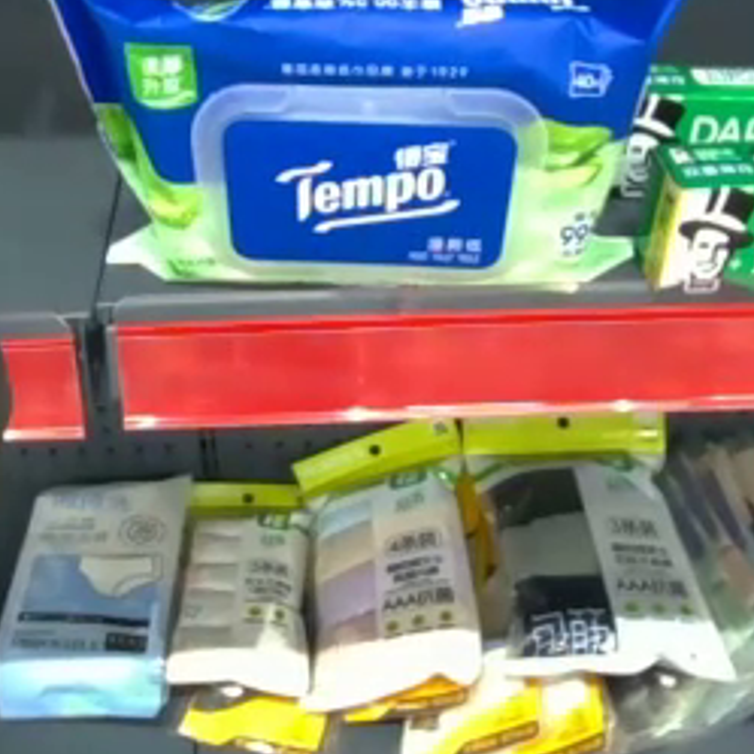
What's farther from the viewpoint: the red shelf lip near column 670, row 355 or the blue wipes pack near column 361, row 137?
The red shelf lip.
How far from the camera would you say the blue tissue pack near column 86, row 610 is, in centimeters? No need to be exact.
72 centimeters.
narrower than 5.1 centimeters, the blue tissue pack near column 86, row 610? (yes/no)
No.
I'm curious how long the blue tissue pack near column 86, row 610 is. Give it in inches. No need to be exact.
7 inches.
